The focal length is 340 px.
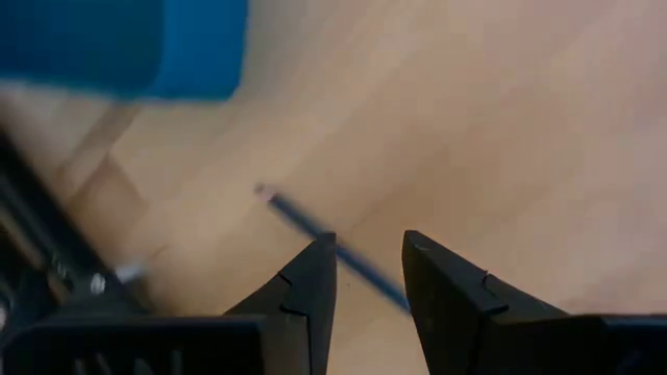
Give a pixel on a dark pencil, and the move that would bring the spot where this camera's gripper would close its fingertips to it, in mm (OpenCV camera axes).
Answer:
(297, 220), offset (-33, -3, 85)

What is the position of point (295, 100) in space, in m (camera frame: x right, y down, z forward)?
(-0.023, -0.051, 0.187)

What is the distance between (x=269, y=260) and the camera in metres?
0.202

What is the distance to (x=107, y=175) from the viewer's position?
0.733 ft

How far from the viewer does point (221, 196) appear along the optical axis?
0.205 m

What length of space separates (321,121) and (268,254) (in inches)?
3.33

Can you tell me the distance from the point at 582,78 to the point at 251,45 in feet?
0.552

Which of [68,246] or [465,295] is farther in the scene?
[68,246]

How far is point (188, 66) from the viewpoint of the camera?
13.8 centimetres

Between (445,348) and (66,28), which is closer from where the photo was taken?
(445,348)

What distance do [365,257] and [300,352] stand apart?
5.01 inches

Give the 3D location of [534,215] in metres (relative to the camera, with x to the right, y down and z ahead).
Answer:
(0.098, 0.012, 0.166)

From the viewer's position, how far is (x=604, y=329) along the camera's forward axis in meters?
0.034

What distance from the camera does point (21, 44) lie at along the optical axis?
0.224m

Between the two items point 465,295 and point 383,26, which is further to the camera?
point 383,26

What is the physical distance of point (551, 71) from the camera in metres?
0.157

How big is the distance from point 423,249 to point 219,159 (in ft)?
0.497

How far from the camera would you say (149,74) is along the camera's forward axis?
203mm
